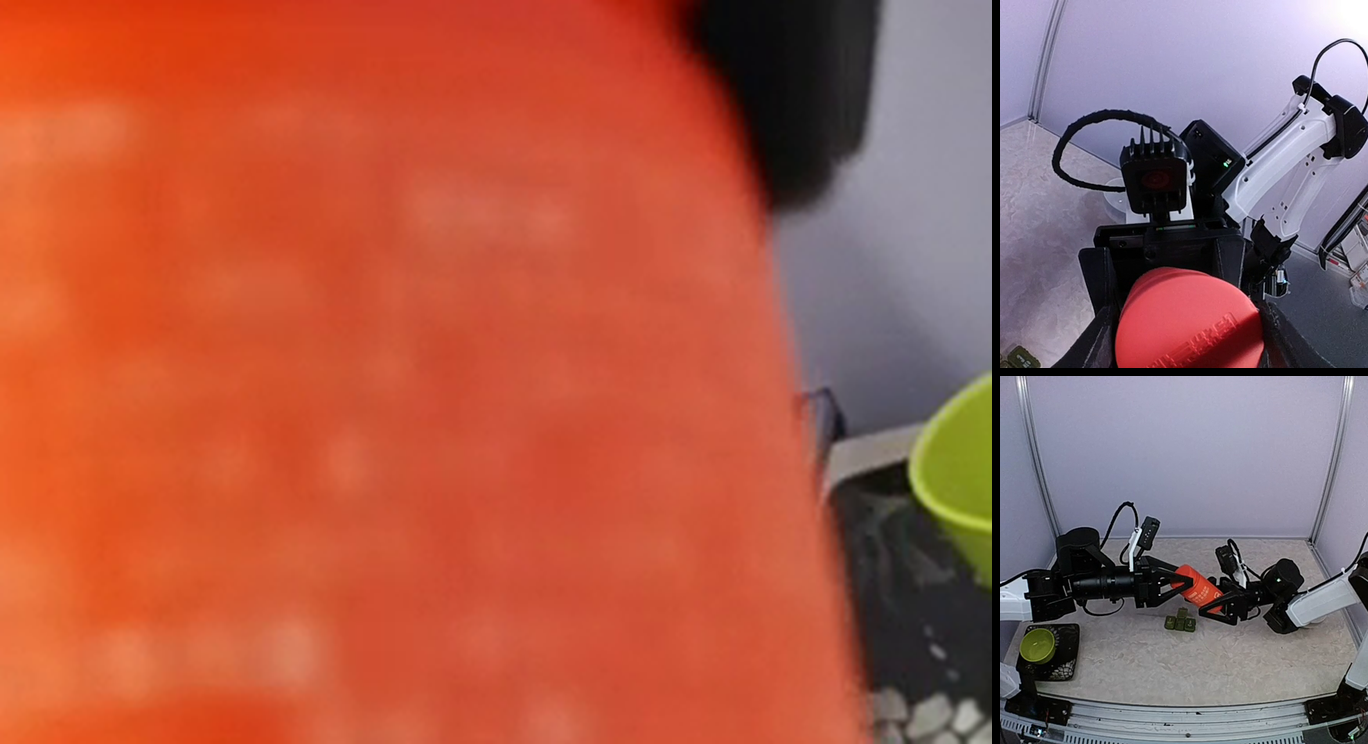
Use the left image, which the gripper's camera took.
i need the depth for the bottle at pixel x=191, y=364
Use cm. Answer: approximately 5.2 cm
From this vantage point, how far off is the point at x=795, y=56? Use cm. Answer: approximately 7.4 cm
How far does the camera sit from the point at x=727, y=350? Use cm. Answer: approximately 6.4 cm
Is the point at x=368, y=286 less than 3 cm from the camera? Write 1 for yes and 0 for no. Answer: 0
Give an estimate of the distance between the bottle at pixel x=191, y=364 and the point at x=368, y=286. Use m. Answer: approximately 0.006 m
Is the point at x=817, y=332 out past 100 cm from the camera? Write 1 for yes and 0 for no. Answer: 0
